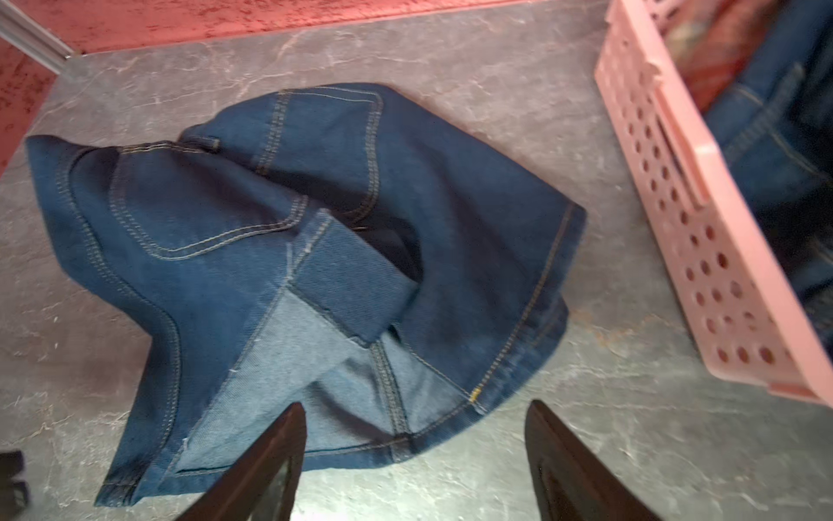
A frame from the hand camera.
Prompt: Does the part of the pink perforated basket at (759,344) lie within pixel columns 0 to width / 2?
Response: No

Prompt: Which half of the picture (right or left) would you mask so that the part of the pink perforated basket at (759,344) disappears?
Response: Right

